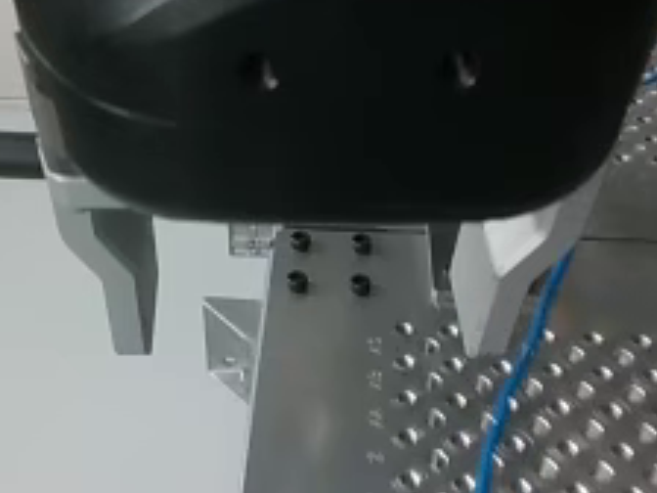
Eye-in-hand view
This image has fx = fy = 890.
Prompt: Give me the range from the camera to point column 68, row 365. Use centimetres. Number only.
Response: 127

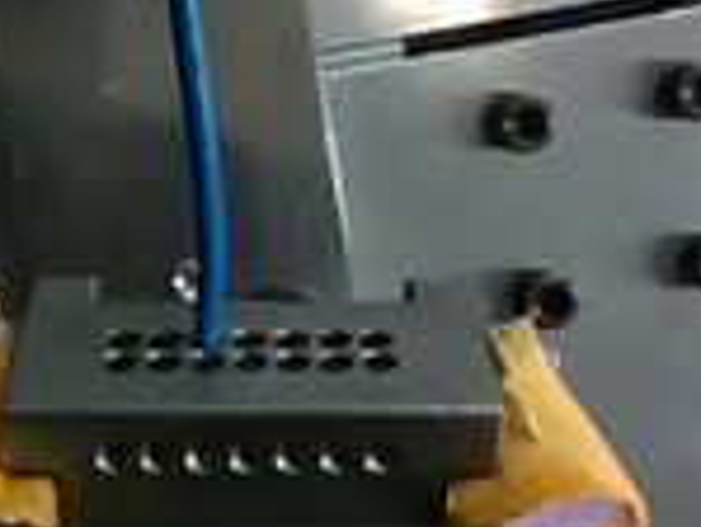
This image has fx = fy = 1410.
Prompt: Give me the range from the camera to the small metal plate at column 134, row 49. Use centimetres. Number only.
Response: 21

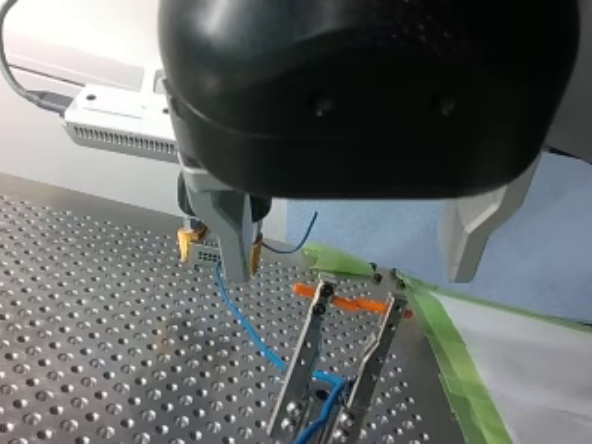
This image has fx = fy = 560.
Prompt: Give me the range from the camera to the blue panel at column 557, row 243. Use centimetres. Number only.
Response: 87

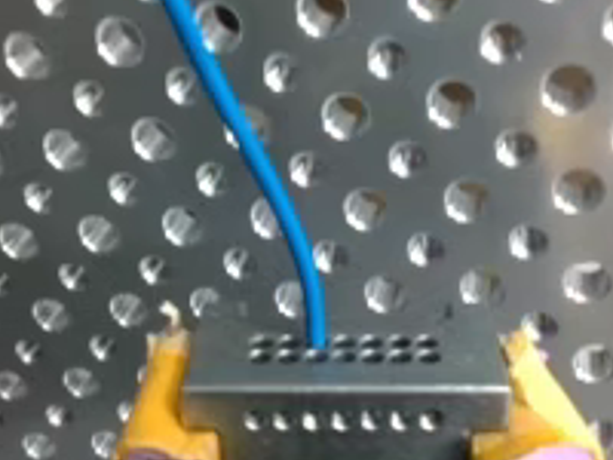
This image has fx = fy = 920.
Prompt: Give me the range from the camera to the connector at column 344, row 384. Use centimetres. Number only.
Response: 11

